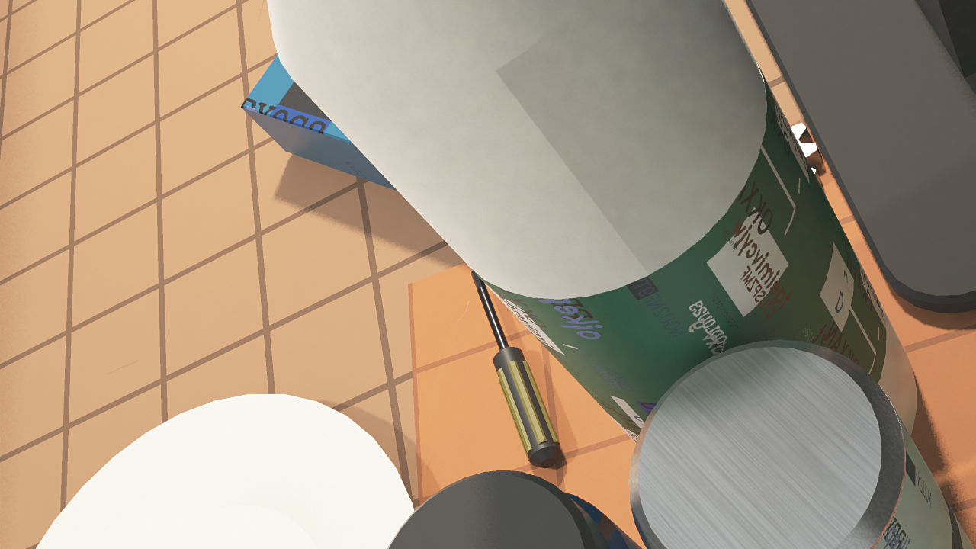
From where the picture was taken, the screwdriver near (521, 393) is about 489 millimeters away.
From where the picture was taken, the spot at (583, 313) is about 321 millimeters away.
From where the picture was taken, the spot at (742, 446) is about 313 millimeters away.
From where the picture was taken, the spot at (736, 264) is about 320 millimeters away.
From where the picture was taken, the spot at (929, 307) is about 439 millimeters away.
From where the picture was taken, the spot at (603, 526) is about 325 millimeters away.
